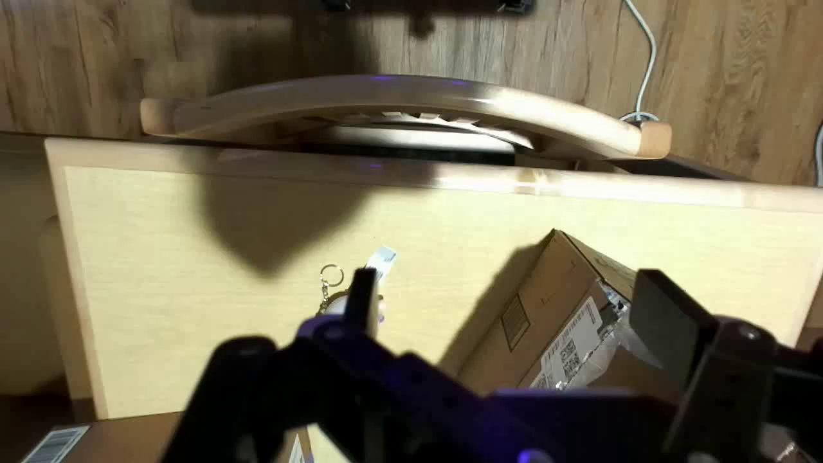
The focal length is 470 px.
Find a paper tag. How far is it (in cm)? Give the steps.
Location: (575, 343)
Endpoints: (546, 380), (599, 313)
Apparent size = √((599 - 546)² + (380 - 313)²) = 85 px
Physical size ≈ 7.1 cm
Distance = focal length × physical size / apparent size = 470 × 7.1 / 85 = 39.3 cm
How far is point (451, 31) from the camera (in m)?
1.229
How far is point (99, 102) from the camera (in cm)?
127.2
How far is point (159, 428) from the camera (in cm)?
59.4
